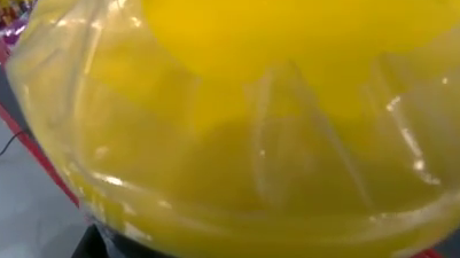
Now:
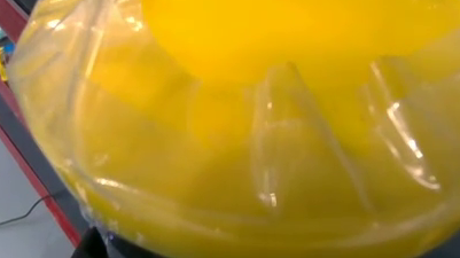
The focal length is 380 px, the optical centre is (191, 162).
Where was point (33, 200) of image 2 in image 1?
[7, 137]
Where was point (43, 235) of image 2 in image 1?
[20, 171]
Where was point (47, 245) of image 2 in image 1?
[25, 181]
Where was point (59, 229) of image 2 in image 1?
[35, 165]
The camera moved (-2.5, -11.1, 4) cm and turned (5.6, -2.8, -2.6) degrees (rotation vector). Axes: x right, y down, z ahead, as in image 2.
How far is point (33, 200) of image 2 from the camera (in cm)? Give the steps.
In image 1: (7, 137)
Lens distortion: small
With the camera's turn undone = (7, 137) rotated by (-5.6, 2.8, 2.6) degrees = (30, 167)
Shift in y = 167 - 200 = -33 px
Pixels from centre = 167 - 162 = 5 px
Depth = (focal length * move down - pixels from centre * move ahead) / shift = (380 * (-11.1) - 5 * 4) / (-33) = (-4218 - 20) / (-33) = -4238 / (-33) = 128.4 cm
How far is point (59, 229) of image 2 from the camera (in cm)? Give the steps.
In image 1: (35, 165)
Lens distortion: small
With the camera's turn undone = (35, 165) rotated by (-5.6, 2.8, 2.6) degrees = (55, 195)
Shift in y = 195 - 229 = -34 px
Pixels from centre = 195 - 162 = 33 px
Depth = (focal length * move down - pixels from centre * move ahead) / shift = (380 * (-11.1) - 33 * 4) / (-34) = (-4218 - 132) / (-34) = -4350 / (-34) = 127.9 cm
